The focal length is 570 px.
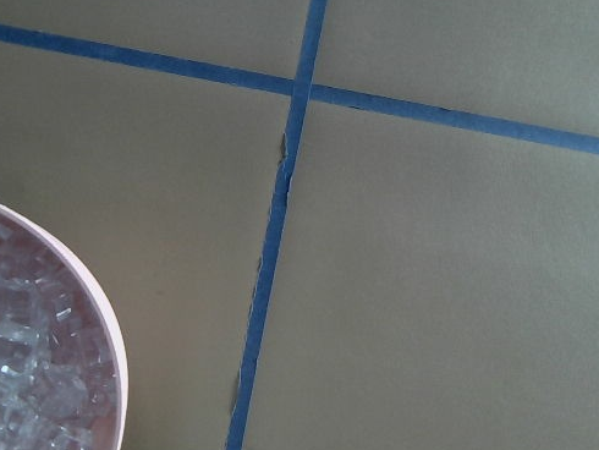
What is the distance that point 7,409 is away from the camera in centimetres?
28.7

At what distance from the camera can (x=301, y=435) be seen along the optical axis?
13.91 inches

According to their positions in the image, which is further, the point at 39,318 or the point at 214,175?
the point at 214,175

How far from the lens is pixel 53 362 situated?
0.294 meters

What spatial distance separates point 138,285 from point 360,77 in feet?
0.618

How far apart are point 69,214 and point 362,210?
0.182 meters

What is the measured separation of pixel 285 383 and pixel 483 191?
173mm

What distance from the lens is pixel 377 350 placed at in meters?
0.356

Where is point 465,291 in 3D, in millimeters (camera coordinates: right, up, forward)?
(104, -42, 358)

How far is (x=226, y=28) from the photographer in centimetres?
35.1

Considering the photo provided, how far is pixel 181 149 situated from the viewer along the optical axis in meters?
0.349

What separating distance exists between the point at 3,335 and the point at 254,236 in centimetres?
15.1

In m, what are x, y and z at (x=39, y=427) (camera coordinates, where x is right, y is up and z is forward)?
(-0.139, -0.108, 0.293)

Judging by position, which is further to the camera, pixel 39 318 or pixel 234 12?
pixel 234 12

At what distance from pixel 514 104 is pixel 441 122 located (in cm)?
4.6

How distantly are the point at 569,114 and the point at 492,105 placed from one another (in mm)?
49

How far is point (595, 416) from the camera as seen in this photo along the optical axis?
362 mm

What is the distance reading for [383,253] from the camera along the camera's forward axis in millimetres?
356

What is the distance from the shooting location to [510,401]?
14.16 inches

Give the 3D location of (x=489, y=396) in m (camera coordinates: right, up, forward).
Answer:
(0.120, -0.109, 0.359)

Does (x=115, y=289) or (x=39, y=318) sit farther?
(x=115, y=289)
